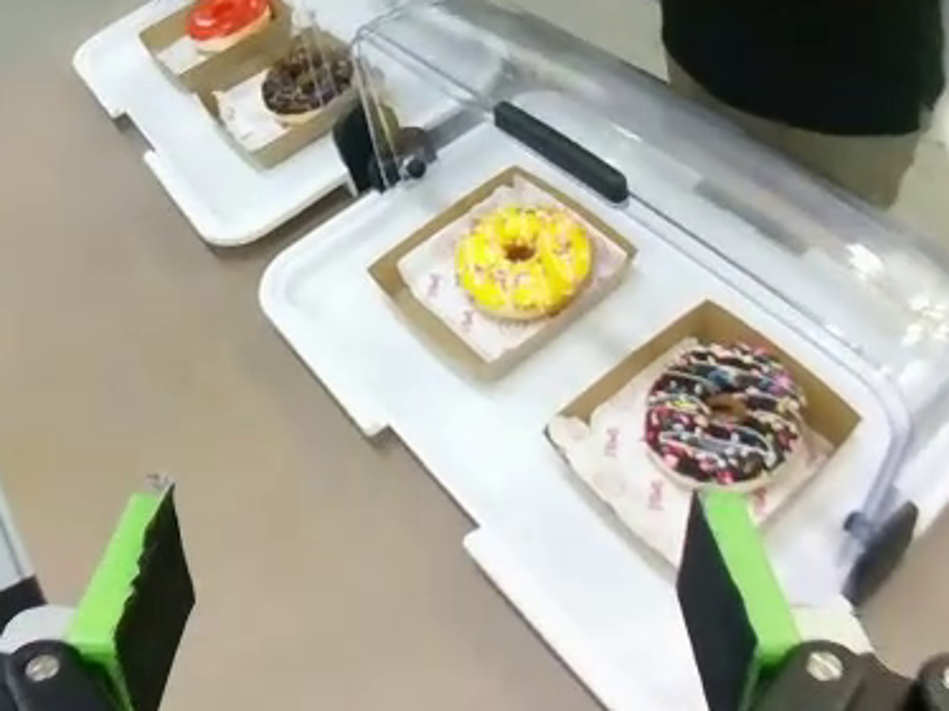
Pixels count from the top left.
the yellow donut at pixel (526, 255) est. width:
93 mm
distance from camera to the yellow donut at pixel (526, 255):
644 mm
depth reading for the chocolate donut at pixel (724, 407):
511 mm
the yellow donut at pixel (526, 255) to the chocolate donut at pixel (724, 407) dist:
189 mm
